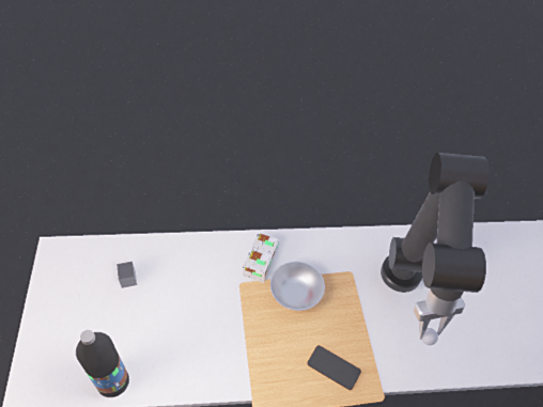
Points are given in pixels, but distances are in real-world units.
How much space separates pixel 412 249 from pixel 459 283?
1.312ft

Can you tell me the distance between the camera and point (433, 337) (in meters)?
1.332

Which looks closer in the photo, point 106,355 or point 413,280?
point 106,355

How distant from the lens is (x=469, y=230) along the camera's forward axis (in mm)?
1166

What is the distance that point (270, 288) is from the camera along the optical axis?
161.4 centimetres

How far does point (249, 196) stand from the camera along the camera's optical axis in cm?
298.6

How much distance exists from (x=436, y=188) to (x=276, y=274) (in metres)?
0.614

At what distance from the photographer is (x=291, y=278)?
1.687 meters

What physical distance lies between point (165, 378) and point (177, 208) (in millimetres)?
1499

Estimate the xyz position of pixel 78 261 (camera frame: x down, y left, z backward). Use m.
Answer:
(0.180, 0.600, -1.706)

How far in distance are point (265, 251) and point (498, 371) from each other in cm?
75.4

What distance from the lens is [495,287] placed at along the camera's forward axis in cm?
171.1

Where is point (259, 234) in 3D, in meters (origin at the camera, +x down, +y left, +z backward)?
(0.098, 0.038, -1.715)

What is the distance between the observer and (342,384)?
149.9 centimetres

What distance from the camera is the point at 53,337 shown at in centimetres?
155.7

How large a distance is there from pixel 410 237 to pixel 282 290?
424mm

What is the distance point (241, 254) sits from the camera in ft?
5.722

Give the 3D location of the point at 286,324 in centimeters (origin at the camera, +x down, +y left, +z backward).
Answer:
(35.6, -4.6, -160.6)

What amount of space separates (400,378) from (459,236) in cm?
56.3

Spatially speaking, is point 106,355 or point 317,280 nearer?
point 106,355
